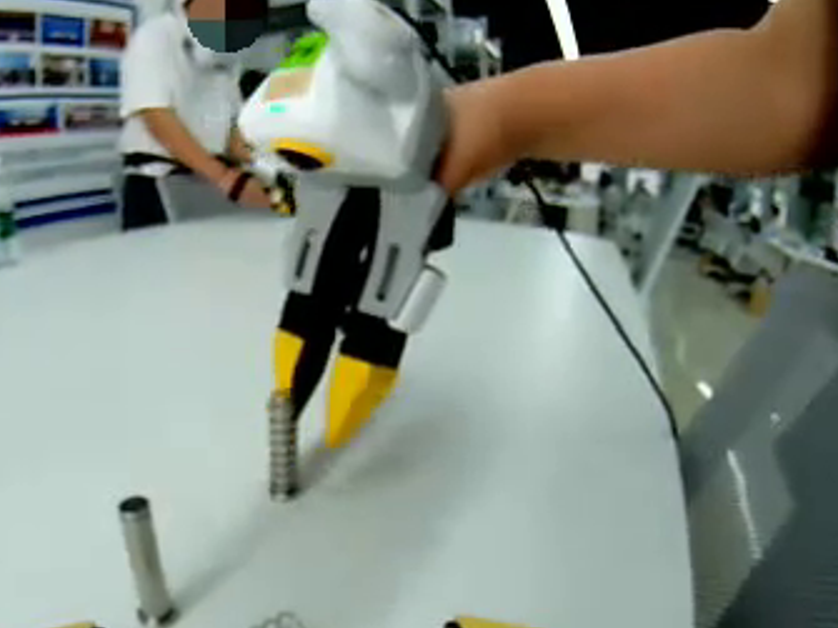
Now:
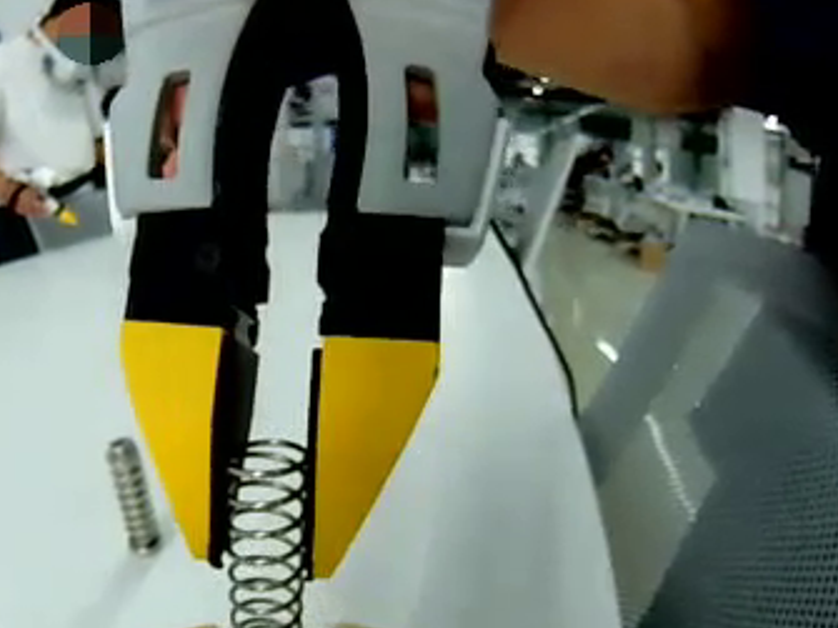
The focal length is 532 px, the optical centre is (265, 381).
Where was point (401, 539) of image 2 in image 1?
[512, 520]
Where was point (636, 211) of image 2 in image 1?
[750, 253]
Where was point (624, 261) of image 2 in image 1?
[733, 302]
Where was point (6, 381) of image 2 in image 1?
[145, 337]
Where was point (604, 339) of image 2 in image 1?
[702, 376]
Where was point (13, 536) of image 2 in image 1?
[156, 474]
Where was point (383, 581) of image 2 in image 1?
[494, 553]
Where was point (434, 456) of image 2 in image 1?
[545, 455]
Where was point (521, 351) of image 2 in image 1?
[630, 374]
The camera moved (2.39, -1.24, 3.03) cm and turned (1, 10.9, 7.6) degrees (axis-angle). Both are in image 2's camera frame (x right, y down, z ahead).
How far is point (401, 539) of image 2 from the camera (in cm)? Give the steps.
In image 1: (512, 520)
Lens distortion: too large to triangulate
Depth ≈ 24.0 cm
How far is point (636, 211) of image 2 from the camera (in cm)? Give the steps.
In image 1: (750, 253)
Lens distortion: too large to triangulate
Depth ≈ 402.3 cm
